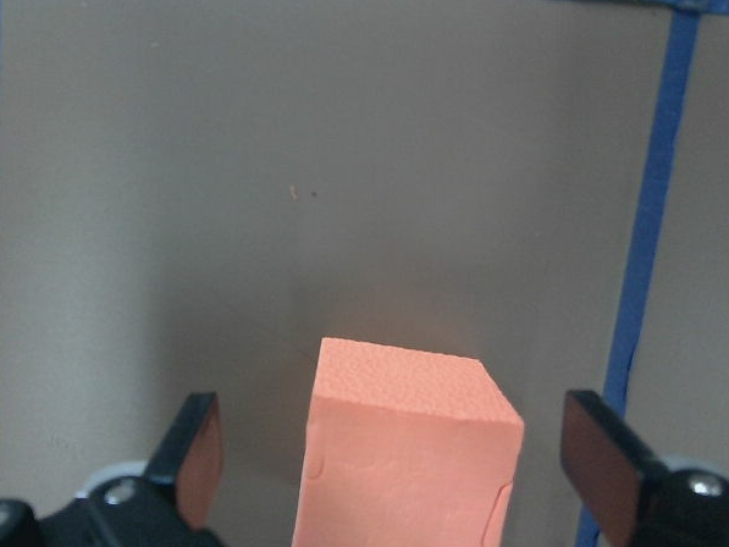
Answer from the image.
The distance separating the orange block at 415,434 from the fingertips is 0.01 meters.
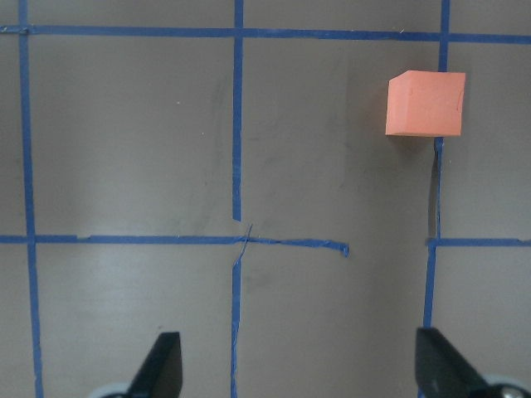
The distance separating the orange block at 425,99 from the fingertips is 0.32 meters.
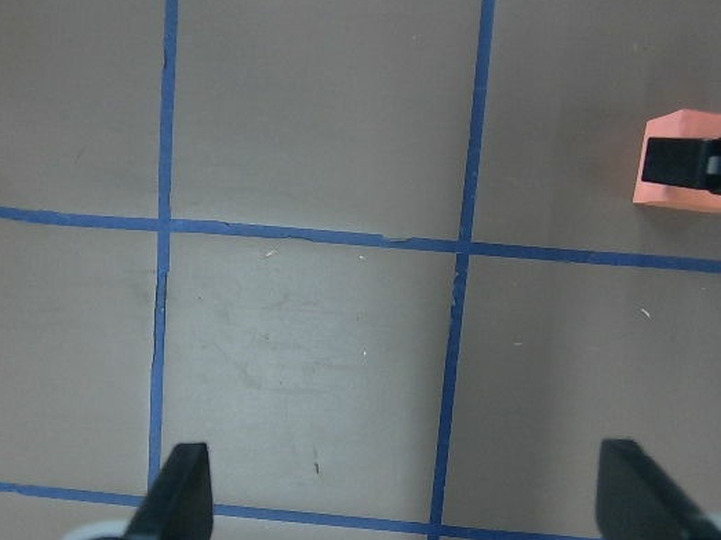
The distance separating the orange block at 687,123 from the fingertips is 0.38 meters.
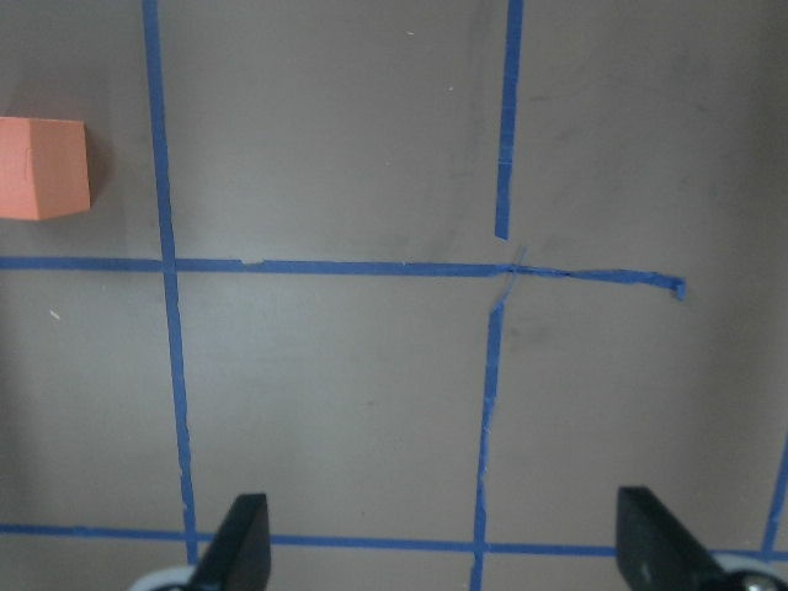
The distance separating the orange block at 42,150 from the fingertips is 0.35 meters.
